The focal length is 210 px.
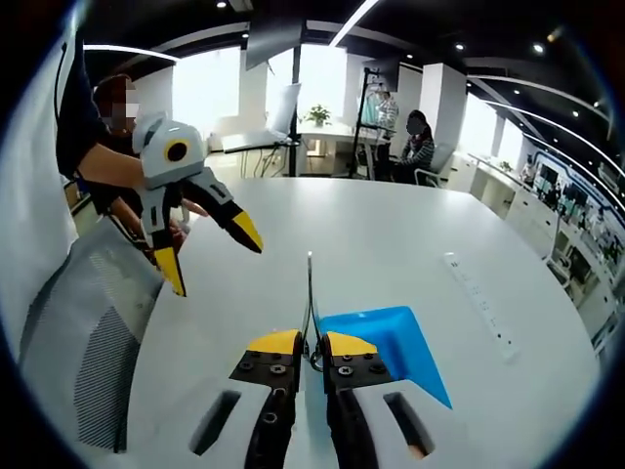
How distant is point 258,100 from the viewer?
10.843 ft

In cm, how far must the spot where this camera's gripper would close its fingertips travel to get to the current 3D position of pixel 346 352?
4.3

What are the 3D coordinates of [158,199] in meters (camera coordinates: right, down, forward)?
(-0.165, -0.042, 0.172)

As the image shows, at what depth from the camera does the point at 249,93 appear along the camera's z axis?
3199 millimetres

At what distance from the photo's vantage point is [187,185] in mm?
204

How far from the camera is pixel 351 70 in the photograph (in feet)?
9.478

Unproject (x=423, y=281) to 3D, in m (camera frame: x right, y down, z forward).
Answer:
(0.207, 0.081, 0.346)

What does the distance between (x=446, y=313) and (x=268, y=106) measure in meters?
4.298

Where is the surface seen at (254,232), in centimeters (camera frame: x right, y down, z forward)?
(-6.4, -0.7, 21.6)

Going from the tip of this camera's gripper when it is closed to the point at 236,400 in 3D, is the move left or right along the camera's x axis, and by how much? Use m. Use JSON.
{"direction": "left", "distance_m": 0.029}

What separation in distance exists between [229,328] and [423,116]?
88.08 inches

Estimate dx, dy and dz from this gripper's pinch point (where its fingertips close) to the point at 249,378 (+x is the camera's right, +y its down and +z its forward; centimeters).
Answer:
(-2.8, -1.0, -6.5)

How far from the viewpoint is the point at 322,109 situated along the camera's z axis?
8.561ft

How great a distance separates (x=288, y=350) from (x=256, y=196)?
547 millimetres

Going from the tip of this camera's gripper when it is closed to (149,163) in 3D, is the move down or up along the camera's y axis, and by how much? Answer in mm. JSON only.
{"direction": "up", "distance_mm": 138}

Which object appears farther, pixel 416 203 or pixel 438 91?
pixel 438 91

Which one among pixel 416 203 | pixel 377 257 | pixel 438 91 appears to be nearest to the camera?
pixel 377 257

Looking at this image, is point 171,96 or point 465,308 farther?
point 171,96

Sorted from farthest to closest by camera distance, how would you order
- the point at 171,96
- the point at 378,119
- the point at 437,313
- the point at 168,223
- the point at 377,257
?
the point at 171,96 → the point at 378,119 → the point at 377,257 → the point at 437,313 → the point at 168,223

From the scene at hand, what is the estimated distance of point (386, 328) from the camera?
25.4cm

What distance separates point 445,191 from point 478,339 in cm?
75.7

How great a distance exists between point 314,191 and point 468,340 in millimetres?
569

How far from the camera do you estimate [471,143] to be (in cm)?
315.3

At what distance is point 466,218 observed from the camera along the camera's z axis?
59.7 centimetres

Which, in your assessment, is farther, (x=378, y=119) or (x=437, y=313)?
(x=378, y=119)

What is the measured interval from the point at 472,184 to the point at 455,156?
64.9 cm

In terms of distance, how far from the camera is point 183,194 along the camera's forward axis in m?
0.210
